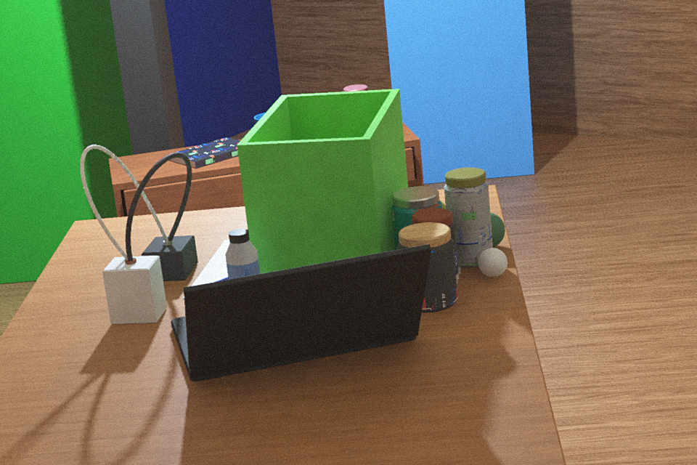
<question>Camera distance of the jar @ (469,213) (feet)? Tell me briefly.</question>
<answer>Roughly 7.0 ft from the viewpoint.</answer>
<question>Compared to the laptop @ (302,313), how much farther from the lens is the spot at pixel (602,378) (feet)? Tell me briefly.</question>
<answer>Roughly 5.5 ft.</answer>
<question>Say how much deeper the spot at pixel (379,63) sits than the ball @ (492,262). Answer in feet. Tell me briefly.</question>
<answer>Just about 12.7 ft.</answer>
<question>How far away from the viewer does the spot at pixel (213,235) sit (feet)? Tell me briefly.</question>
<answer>Around 8.0 ft.</answer>
